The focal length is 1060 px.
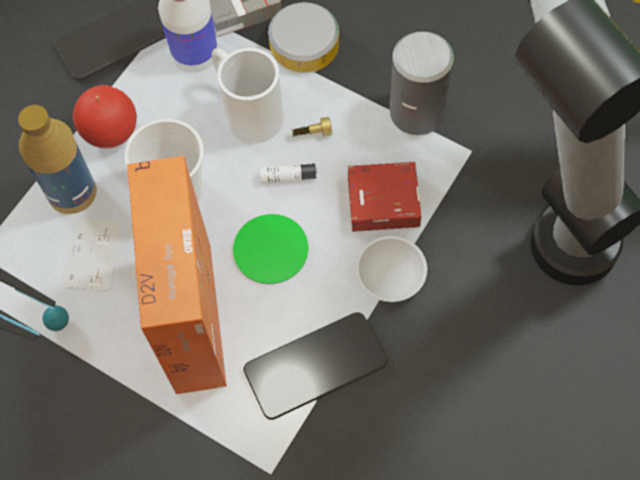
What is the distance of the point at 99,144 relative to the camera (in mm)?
1217

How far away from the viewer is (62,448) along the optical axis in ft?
3.623

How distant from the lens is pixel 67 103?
128.2 cm

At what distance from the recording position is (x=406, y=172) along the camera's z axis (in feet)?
3.925

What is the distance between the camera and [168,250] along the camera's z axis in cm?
96.6

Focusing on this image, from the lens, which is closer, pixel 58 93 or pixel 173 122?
pixel 173 122

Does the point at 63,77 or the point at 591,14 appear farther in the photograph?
the point at 63,77

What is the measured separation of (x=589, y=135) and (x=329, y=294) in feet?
1.483

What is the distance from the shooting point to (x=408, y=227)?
119.6 cm

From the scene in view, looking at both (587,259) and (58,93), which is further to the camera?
(58,93)

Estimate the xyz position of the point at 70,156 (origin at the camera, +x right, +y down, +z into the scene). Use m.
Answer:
(-0.266, -0.089, 1.126)

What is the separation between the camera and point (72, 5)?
134.3 cm

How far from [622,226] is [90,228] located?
586 millimetres

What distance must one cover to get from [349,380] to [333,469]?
94 mm

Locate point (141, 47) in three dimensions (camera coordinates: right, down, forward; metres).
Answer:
(-0.220, -0.238, 1.304)

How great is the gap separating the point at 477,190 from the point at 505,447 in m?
0.299

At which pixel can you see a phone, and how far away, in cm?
(314,365), 112.5 cm

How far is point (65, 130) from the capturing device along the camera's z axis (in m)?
1.119

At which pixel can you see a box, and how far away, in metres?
(175, 275), 0.956 metres
